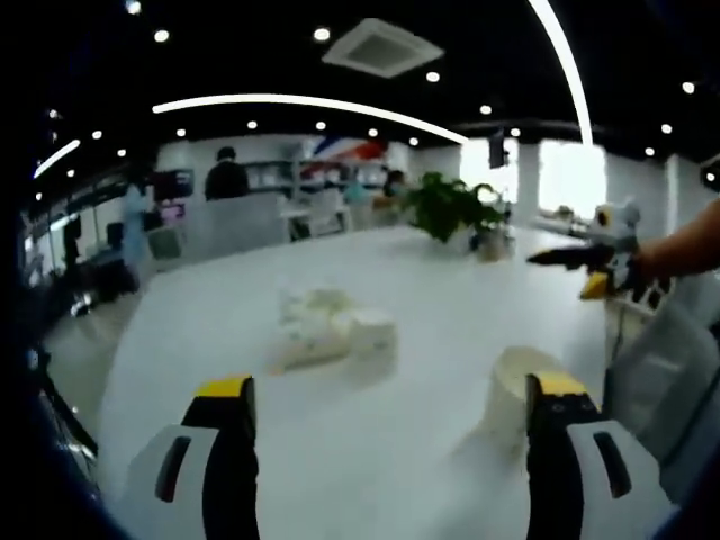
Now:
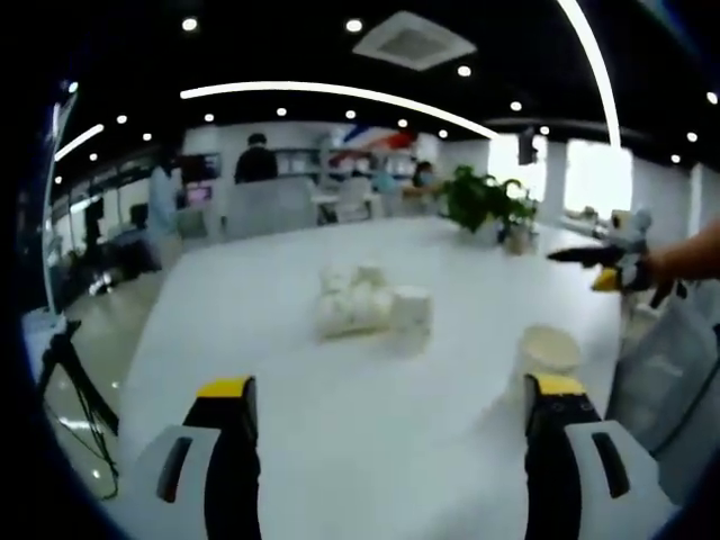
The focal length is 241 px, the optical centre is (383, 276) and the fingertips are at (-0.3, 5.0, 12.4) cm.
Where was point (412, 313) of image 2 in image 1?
[373, 340]
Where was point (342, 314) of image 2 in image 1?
[301, 342]
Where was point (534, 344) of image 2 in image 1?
[510, 370]
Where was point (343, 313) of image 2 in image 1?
[302, 341]
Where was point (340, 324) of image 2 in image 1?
[299, 352]
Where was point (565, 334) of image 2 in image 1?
[543, 355]
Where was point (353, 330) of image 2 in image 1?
[316, 357]
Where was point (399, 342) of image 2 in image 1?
[364, 368]
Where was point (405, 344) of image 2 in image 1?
[370, 370]
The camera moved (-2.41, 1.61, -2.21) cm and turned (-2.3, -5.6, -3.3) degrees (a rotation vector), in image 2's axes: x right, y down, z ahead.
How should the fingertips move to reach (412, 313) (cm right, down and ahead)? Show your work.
Match in image 1: (373, 340)
Lens distortion: small
Corrected for the turn = (373, 340) rotated by (2.3, 5.6, 3.3) degrees = (393, 330)
Disparity in x = 393 - 412 = -19 px
Pixels from centre = 393 - 383 = 10 px
Depth = (focal length * move right - pixels from centre * move ahead) / disparity = (241 * (-2.41) - 10 * (-2.21)) / (-19) = (-580.81 - (-22.1)) / (-19) = -558.71 / (-19) = 29.4 cm
Right of the camera = (x - centre x) * depth / focal length = (412 - 383) * 29.4 / 241 = 3.5 cm
Down from the camera = (y - centre y) * depth / focal length = (313 - 276) * 29.4 / 241 = 4.5 cm
Offset = (right, down, depth) - fingertips = (3.5, 4.5, 29.4) - (-0.3, 5.0, 12.4) = (3.8, -0.5, 17.0) cm
Between the fingers? no
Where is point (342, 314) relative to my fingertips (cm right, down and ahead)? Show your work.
Match in image 1: (301, 342)
Lens distortion: too large to triangulate
Depth ≈ 32.6 cm
Right of the camera ≈ -5.7 cm
Down from the camera ≈ 5.2 cm
Offset = (right, down, depth) - fingertips = (-5.7, 5.2, 32.6) - (-0.3, 5.0, 12.4) = (-5.4, 0.2, 20.2) cm
Between the fingers? no
